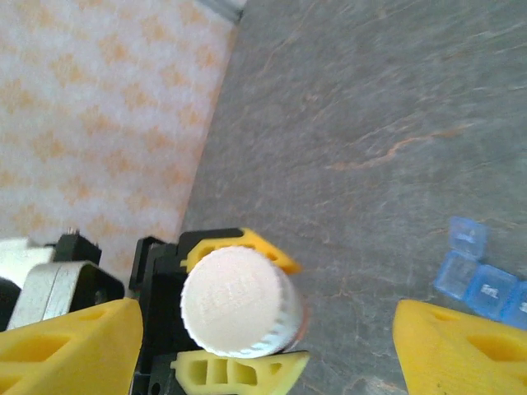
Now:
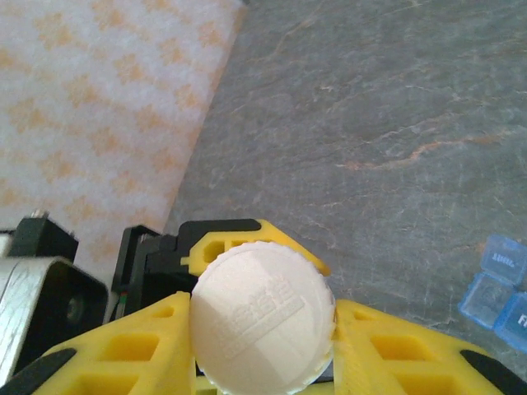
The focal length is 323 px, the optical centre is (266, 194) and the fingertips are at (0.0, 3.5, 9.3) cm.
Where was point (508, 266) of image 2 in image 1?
[470, 242]
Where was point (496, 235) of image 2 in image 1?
[456, 216]
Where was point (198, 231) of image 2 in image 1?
[193, 239]
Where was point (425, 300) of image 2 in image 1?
[408, 282]
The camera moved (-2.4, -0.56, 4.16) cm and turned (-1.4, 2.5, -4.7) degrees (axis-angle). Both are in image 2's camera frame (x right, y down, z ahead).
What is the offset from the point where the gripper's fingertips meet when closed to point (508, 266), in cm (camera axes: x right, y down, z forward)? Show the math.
In image 1: (470, 242)
Lens distortion: small
With the camera's turn undone = (470, 242) rotated by (1.4, -2.5, 4.7) degrees = (446, 248)
Shift in x = 446 - 508 = -62 px
Pixels from centre = 446 - 266 = 180 px
Depth = (focal length · move right - pixels from centre · move ahead) / shift = (323 · (-2.4) - 180 · 4.16) / (-62) = (-775.2 - 748.8) / (-62) = -1524 / (-62) = 24.6 cm
Right of the camera ≈ 18.7 cm
Down from the camera ≈ 5.5 cm
From the fingertips = (right, down, depth) - fingertips = (18.7, 5.5, 24.6) - (0.0, 3.5, 9.3) = (18.7, 2.0, 15.3) cm
Would closing now pinch that exact spot? no
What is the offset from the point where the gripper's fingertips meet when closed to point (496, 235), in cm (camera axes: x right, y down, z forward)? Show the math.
In image 1: (456, 216)
Lens distortion: small
With the camera's turn undone = (456, 216) rotated by (1.4, -2.5, 4.7) degrees = (435, 222)
Shift in x = 435 - 496 = -61 px
Pixels from centre = 435 - 266 = 169 px
Depth = (focal length · move right - pixels from centre · move ahead) / shift = (323 · (-2.4) - 169 · 4.16) / (-61) = (-775.2 - 703.04) / (-61) = -1478.24 / (-61) = 24.2 cm
Right of the camera ≈ 17.4 cm
Down from the camera ≈ 3.1 cm
From the fingertips = (right, down, depth) - fingertips = (17.4, 3.1, 24.2) - (0.0, 3.5, 9.3) = (17.4, -0.4, 14.9) cm
Would closing now pinch that exact spot? no
